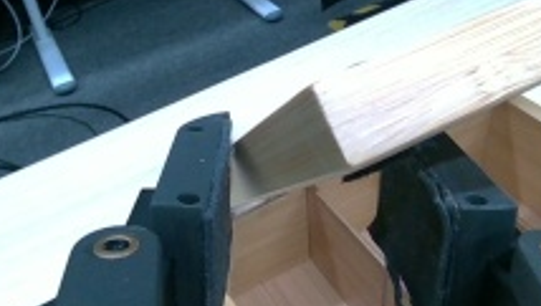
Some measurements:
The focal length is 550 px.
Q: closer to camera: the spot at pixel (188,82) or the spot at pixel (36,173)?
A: The nearer one is the spot at pixel (36,173).
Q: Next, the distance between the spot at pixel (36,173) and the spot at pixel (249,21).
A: Estimated: 1.72 metres.
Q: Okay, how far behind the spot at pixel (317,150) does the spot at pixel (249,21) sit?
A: Looks like 2.00 metres.
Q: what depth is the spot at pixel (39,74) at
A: The depth is 1.89 metres.
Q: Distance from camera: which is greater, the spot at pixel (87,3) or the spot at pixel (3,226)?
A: Farther: the spot at pixel (87,3)
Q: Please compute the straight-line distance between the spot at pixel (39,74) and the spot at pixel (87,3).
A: They're about 0.59 metres apart.
